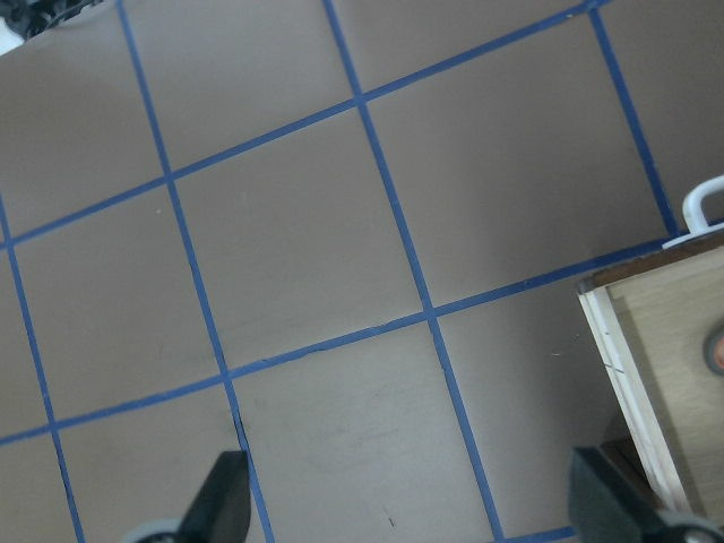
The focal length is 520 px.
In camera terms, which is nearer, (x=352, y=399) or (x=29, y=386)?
(x=352, y=399)

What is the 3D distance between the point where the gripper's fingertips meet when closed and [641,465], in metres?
0.34

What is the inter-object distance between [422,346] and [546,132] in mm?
247

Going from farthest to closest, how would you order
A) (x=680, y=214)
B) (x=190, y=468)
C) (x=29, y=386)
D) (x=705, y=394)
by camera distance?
1. (x=29, y=386)
2. (x=190, y=468)
3. (x=680, y=214)
4. (x=705, y=394)

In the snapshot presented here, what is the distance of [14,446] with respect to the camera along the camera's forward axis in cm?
65.6

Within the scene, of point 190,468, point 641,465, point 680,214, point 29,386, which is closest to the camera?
point 641,465

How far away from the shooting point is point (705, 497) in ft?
1.20

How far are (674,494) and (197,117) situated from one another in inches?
22.68

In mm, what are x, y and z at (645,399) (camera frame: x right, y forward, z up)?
(179, 336, -83)

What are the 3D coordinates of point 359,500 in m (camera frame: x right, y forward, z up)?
(-0.008, 0.553, -0.243)

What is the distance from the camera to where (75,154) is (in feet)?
2.11

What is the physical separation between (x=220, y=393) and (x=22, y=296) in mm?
295

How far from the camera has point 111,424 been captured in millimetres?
623

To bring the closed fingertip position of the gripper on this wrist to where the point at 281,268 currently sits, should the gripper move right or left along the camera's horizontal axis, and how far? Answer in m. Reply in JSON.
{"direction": "left", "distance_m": 0.107}

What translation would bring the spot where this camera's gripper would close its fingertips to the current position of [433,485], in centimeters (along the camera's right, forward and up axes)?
(5.7, 37.5, -16.2)

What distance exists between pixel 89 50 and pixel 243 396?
0.46 m

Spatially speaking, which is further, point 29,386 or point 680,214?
point 29,386

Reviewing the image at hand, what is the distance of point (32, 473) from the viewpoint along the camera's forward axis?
0.65 m

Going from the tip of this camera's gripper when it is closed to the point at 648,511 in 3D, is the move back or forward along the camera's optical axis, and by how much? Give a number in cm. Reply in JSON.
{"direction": "back", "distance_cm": 4.9}

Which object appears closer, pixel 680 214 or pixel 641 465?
pixel 641 465

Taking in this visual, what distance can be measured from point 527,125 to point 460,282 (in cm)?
17.0

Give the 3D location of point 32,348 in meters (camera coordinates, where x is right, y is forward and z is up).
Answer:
(-0.418, 0.652, -0.098)

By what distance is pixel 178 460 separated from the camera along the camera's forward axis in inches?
23.69

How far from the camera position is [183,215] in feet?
1.99

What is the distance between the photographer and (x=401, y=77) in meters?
0.55

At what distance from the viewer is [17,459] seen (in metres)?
0.65

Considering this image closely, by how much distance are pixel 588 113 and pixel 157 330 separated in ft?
1.71
